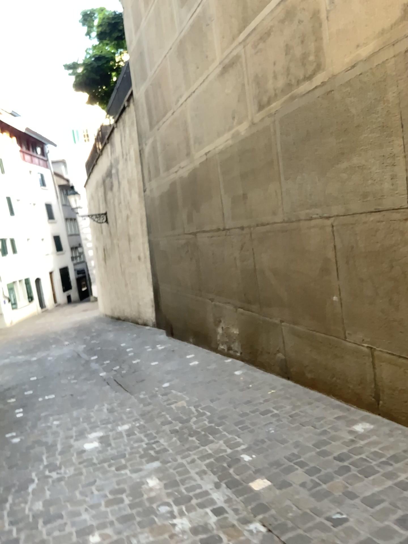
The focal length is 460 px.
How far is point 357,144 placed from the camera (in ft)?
9.42

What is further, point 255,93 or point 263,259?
point 263,259

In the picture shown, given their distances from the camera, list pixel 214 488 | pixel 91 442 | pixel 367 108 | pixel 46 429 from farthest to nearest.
pixel 46 429 > pixel 91 442 > pixel 367 108 > pixel 214 488

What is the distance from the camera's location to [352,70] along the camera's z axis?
2814 mm

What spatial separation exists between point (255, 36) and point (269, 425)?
3165mm

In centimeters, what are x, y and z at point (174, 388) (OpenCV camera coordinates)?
(-30, 126, 469)

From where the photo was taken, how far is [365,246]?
9.73 feet

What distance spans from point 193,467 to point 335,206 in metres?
1.97

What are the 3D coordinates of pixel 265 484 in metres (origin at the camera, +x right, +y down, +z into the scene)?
(0.34, 1.19, 2.50)

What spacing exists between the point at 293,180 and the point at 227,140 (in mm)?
1344

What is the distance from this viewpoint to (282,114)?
12.0ft

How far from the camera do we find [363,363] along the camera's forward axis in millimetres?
3180

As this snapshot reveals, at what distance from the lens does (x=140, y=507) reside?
2465 mm

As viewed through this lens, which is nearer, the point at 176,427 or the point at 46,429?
the point at 176,427

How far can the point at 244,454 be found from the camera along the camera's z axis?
2.90 m

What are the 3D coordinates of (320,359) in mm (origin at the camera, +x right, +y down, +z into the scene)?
(953, 752, 3695)

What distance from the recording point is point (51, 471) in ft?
10.2

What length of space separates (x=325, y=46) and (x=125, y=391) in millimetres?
3745

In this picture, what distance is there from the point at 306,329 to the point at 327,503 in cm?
177

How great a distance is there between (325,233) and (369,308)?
2.14 feet

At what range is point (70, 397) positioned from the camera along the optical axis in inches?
195

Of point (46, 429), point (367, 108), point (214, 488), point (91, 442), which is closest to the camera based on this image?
point (214, 488)
